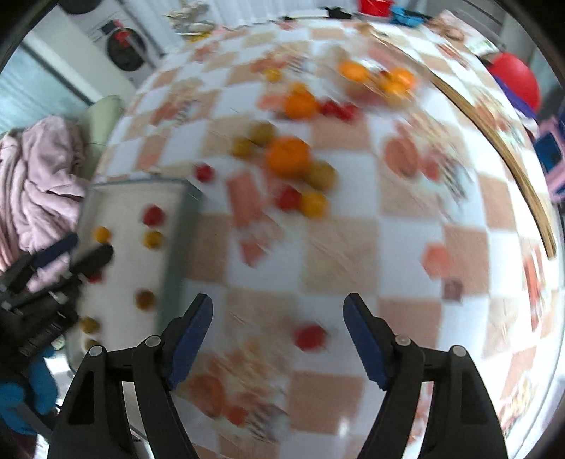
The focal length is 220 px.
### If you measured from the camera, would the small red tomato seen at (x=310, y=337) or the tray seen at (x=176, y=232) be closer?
the small red tomato

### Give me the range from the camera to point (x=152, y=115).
274 mm

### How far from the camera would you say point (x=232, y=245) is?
191 mm

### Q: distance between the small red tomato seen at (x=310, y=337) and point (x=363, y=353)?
71 mm

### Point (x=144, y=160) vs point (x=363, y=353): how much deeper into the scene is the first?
171 mm

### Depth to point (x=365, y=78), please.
178 mm

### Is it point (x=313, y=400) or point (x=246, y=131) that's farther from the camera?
point (x=246, y=131)

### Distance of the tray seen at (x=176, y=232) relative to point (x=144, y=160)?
164 mm

